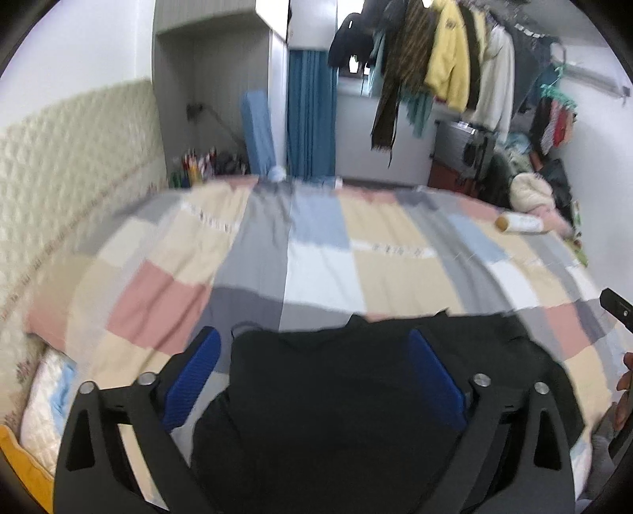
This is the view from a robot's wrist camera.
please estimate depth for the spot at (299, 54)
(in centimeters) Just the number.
137.2
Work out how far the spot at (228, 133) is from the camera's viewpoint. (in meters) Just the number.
1.131
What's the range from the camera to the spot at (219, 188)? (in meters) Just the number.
0.726
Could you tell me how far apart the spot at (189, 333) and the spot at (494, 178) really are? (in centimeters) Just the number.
215.1
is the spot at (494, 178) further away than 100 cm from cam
Yep.
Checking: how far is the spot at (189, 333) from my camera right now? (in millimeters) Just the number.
389
